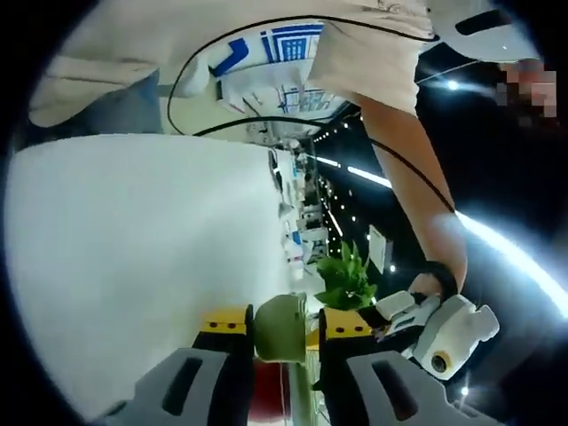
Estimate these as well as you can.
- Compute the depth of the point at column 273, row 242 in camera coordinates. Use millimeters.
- 482 millimeters.
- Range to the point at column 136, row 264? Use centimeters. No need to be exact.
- 6 centimeters.
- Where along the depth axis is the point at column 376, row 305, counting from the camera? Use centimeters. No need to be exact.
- 13 centimeters.
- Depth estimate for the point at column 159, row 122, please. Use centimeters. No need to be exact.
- 24 centimeters.
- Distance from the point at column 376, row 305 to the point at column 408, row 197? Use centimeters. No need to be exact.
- 16 centimeters.
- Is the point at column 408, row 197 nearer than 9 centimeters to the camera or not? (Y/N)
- N.
